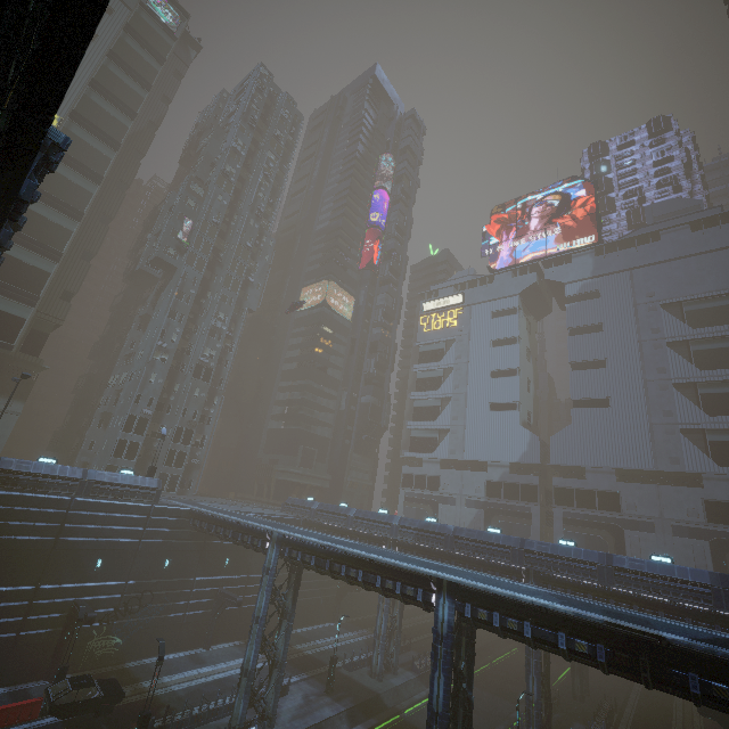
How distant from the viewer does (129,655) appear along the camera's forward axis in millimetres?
29938

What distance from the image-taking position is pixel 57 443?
52125 mm

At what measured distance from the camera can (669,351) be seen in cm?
4959

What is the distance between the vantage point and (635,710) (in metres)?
35.7

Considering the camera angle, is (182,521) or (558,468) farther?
(558,468)

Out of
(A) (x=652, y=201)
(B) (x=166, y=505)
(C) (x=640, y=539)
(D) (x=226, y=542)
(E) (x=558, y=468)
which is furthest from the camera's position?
(A) (x=652, y=201)

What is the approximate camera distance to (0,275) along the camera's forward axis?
3875cm

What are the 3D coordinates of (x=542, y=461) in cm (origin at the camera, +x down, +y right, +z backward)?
(1492, 2731, -5584)

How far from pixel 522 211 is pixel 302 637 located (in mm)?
79074

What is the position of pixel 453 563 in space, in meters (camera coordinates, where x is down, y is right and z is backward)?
(17.81, 8.01, -32.66)

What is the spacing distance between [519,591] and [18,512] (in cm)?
3281

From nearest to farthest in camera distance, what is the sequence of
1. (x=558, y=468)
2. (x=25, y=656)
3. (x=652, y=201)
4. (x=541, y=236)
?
(x=25, y=656), (x=558, y=468), (x=541, y=236), (x=652, y=201)

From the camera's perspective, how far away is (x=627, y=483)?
47281mm

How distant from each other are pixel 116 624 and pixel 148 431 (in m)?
23.0

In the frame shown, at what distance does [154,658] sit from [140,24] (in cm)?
7946

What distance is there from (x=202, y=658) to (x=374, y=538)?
18.3m

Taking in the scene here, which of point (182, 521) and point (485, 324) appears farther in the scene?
point (485, 324)

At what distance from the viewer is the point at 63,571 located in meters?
27.3

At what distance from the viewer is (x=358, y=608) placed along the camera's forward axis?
5112 centimetres

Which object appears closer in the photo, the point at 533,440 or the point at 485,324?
the point at 533,440

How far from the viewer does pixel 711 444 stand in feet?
145

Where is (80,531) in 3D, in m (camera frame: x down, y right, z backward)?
(12.91, -21.99, -28.20)

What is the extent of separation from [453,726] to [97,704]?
2065cm
